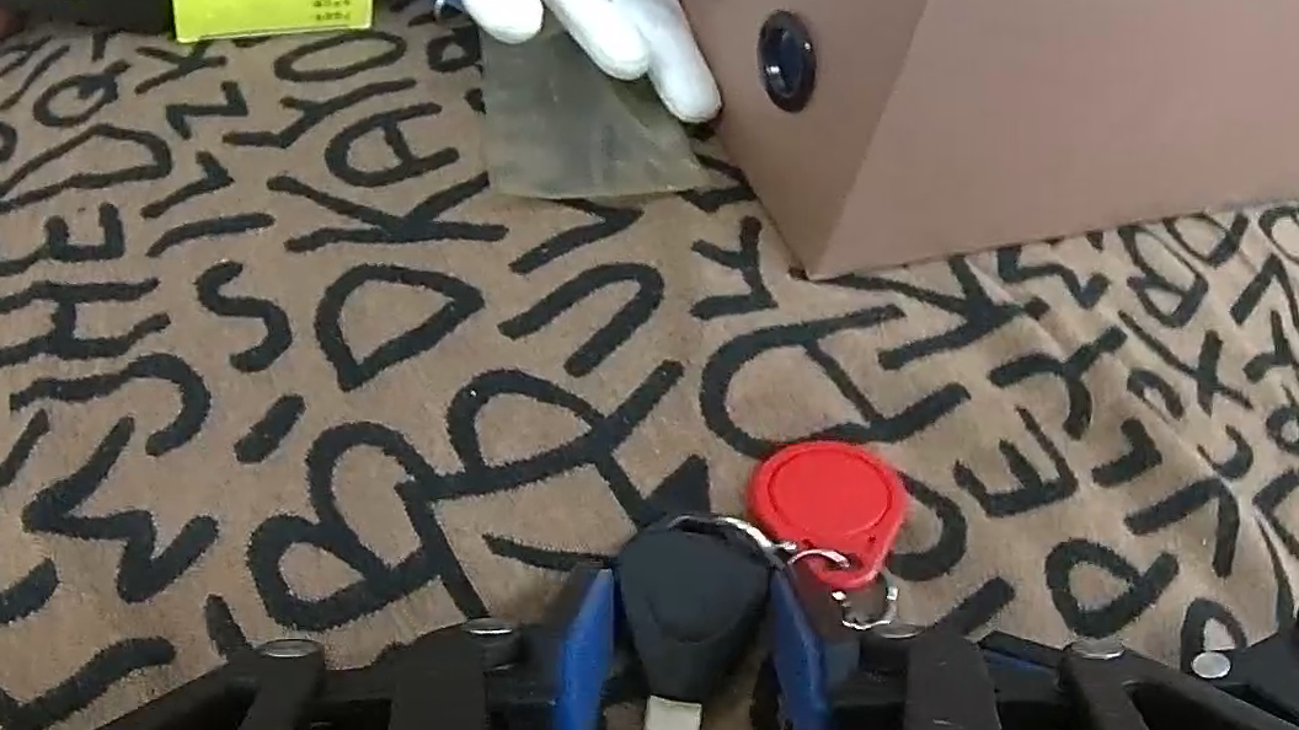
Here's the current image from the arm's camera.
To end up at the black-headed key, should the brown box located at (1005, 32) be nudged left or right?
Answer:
left
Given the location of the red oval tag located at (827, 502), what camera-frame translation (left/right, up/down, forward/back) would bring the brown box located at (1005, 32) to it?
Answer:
1.7 inches to the left / 3.9 inches down / 0.3 inches back
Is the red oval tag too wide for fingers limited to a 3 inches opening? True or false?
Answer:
false
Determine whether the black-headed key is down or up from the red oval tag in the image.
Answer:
down
